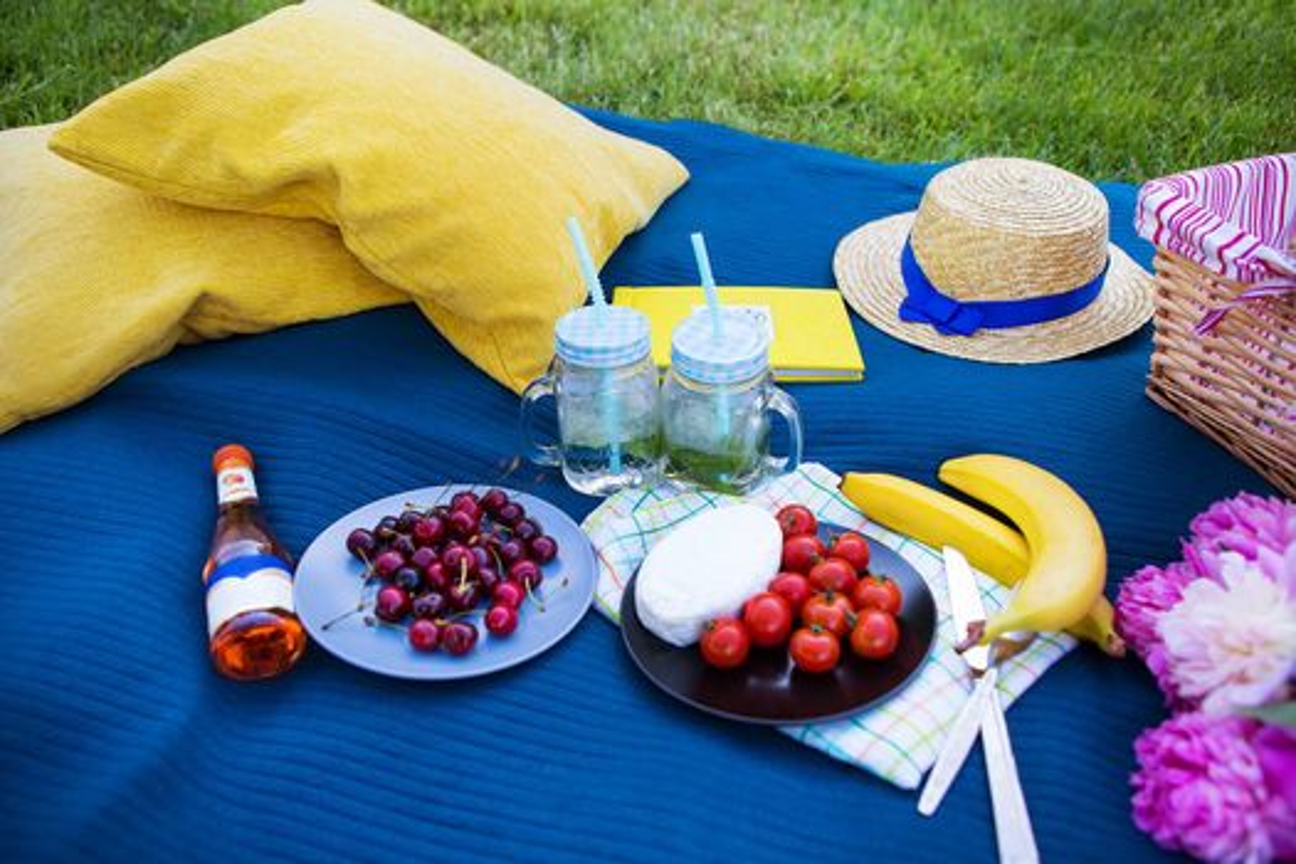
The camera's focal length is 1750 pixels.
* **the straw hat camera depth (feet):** 5
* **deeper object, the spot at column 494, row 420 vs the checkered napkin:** spot at column 494, row 420
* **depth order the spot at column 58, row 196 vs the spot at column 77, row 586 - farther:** spot at column 58, row 196
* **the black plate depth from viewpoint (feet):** 4
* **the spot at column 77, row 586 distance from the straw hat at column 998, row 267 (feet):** 3
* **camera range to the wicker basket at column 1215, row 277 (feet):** 4
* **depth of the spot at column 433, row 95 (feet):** 5
